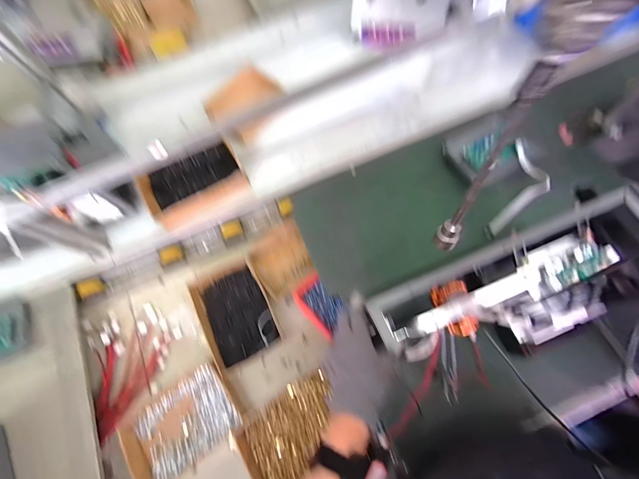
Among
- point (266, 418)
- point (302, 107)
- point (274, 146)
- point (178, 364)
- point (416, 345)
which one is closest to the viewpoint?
point (416, 345)

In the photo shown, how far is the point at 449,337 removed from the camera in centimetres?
55.4

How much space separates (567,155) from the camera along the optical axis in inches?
27.20

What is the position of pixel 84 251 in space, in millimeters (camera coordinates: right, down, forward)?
(-501, 25, 643)

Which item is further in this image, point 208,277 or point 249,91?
point 249,91

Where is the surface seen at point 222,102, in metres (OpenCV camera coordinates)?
(-0.253, -0.355, 0.783)

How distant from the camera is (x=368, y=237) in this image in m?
0.708

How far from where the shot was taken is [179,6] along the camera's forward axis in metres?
1.101

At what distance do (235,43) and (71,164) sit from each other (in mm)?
624

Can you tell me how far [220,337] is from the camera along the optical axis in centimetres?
67.5

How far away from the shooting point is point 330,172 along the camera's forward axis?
72.3 cm

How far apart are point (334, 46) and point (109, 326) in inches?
37.26

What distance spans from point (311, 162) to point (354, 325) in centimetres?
45.6

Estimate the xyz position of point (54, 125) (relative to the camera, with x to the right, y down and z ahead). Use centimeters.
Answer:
(-45.3, -19.4, 51.5)

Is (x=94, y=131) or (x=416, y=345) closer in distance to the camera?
(x=416, y=345)

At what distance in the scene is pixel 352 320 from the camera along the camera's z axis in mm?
416

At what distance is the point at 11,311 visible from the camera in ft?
2.120

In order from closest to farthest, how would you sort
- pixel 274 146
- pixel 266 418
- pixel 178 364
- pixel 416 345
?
pixel 416 345
pixel 266 418
pixel 178 364
pixel 274 146

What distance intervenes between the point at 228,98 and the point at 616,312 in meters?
0.942

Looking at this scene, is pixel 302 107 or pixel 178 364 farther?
pixel 302 107

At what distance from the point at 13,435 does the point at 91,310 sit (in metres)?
0.250

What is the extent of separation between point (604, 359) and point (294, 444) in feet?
1.992

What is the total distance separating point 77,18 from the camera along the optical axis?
878 mm
